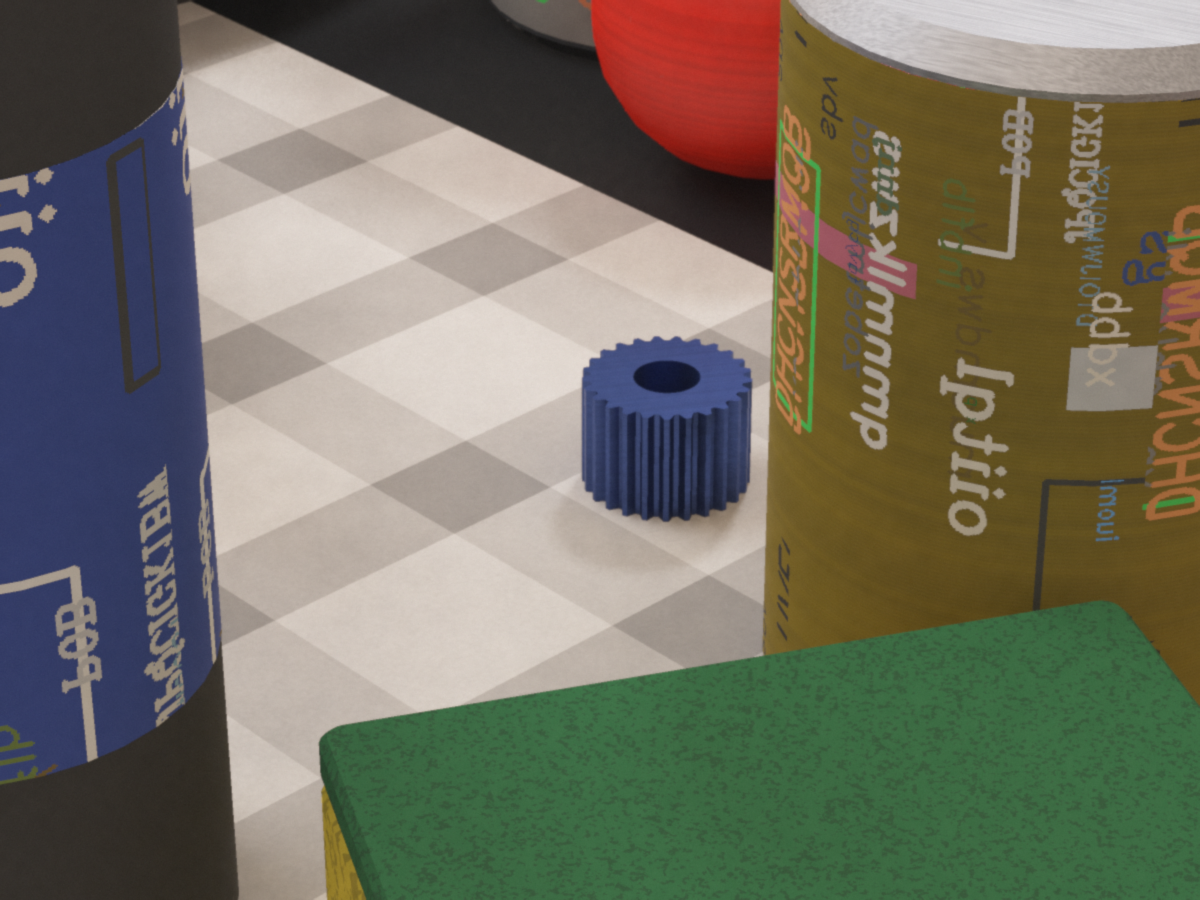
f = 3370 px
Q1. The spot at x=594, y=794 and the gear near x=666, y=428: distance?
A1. 5.0 inches

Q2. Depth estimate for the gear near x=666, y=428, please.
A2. 19.7 inches

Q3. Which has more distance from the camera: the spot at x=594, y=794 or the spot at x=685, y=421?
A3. The spot at x=685, y=421

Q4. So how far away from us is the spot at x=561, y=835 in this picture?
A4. 14.7 inches

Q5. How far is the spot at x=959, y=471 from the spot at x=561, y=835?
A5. 3.0 inches

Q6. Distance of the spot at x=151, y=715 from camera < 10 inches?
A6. No

